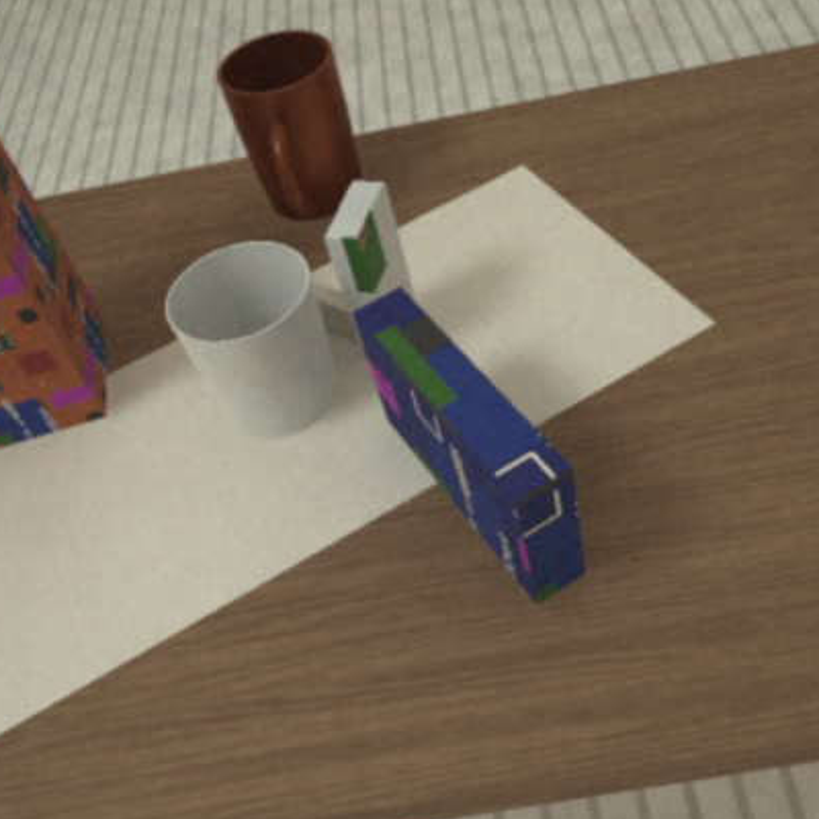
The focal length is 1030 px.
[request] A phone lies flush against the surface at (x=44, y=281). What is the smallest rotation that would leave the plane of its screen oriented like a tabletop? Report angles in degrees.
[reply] 90°
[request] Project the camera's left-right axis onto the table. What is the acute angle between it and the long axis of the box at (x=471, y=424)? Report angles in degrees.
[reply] 60°
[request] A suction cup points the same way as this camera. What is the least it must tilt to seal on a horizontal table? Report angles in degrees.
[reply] 43°
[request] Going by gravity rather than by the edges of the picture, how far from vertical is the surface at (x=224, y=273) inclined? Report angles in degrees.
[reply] 3°
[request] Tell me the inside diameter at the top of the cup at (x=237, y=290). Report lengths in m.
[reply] 0.08 meters
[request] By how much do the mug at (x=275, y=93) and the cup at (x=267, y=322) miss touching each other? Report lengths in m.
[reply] 0.08 meters
